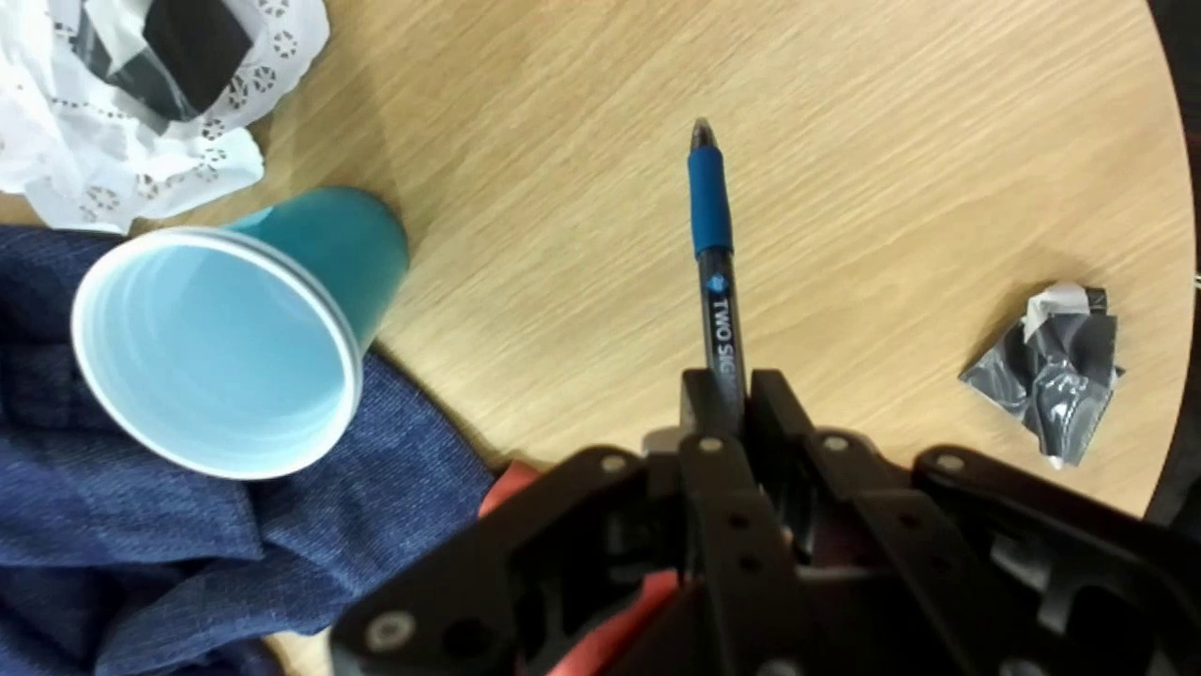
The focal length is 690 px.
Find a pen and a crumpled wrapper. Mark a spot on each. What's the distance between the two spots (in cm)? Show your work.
Pen: pixel (715, 271), depth ≈ 17.2 cm
Crumpled wrapper: pixel (1051, 372), depth ≈ 33.4 cm
Offset in the image plane ≈ 19.1 cm
Depth offset = 33.4 − 17.2 = 16.2 cm
Total distance = √(offset in the image plane² + depth offset²) = √(19.1² + 16.2²) = 25.0 cm
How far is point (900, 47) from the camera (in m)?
0.304
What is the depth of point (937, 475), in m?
0.116
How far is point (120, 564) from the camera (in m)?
0.421
